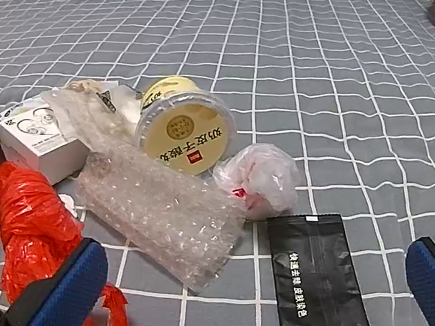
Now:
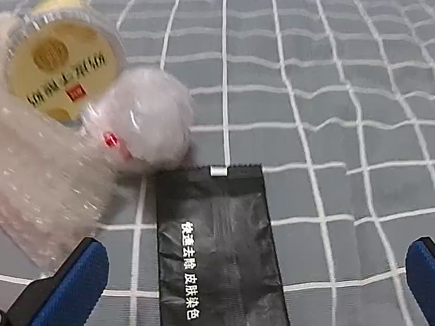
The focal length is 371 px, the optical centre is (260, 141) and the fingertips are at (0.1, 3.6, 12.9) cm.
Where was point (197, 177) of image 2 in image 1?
[296, 222]
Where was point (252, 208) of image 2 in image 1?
[337, 243]
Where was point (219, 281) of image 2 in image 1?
[317, 292]
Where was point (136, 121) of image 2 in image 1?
[279, 184]
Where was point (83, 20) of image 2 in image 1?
[209, 102]
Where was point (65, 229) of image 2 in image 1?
[210, 258]
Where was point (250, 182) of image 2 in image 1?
[333, 226]
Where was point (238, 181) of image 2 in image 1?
[326, 225]
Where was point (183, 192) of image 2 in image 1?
[287, 232]
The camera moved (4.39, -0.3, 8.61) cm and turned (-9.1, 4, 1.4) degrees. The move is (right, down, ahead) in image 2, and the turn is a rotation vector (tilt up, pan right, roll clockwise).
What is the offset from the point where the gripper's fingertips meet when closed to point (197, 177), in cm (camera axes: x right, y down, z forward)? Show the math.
Match in image 1: (296, 222)
Lens distortion: small
With the camera's turn undone = (296, 222) rotated by (9.1, -4, -1.4) degrees = (271, 161)
Disparity in x = 271 − 197 = 74 px
Pixels from centre = 271 − 260 = 11 px
Depth = (focal length × move right − pixels from centre × move ahead) / disparity = (371 × 4.39 − 11 × 8.61) / 74 = (1628.69 − 94.71) / 74 = 1533.98 / 74 = 20.7 cm
Right of the camera = (x − centre x) × depth / focal length = (197 − 260) × 20.7 / 371 = -3.5 cm
Down from the camera = (y − centre y) × depth / focal length = (177 − 141) × 20.7 / 371 = 2.0 cm
Offset = (right, down, depth) − fingertips = (-3.5, 2.0, 20.7) − (0.1, 3.6, 12.9) = (-3.6, -1.6, 7.8) cm
Between the fingers? no
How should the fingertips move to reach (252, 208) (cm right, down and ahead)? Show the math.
Match in image 1: (337, 243)
Lens distortion: too large to triangulate
Depth ≈ 19.4 cm
Right of the camera = (x − centre x) × depth / focal length = (252 − 260) × 19.4 / 371 = -0.4 cm
Down from the camera = (y − centre y) × depth / focal length = (208 − 141) × 19.4 / 371 = 3.5 cm
Offset = (right, down, depth) − fingertips = (-0.4, 3.5, 19.4) − (0.1, 3.6, 12.9) = (-0.5, -0.1, 6.5) cm
Between the fingers? no
